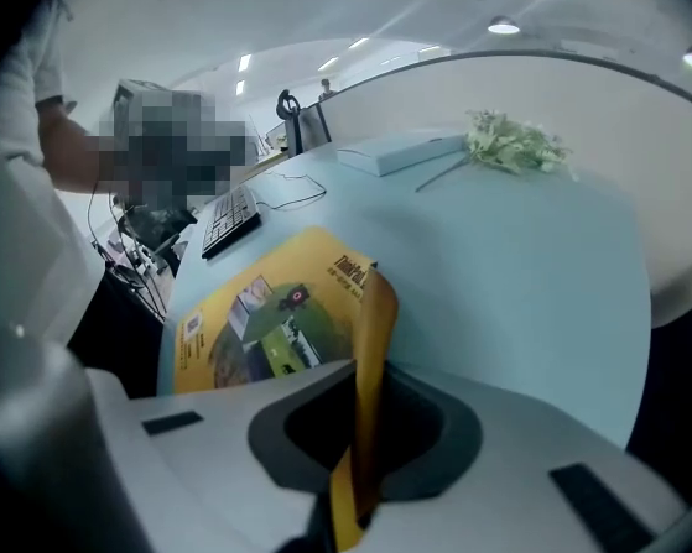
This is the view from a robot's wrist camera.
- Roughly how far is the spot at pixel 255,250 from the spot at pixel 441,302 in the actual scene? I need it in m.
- Straight line: 0.268 meters.
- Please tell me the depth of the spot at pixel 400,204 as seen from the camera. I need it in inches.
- Roughly 9.6 inches.
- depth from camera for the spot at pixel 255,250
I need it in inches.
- I'd say 11.0 inches.
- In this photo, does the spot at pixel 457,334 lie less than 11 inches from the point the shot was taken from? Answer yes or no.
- yes
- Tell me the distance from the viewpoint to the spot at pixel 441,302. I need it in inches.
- The depth is 5.4 inches.
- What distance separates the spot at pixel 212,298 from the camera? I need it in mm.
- Around 229 millimeters.
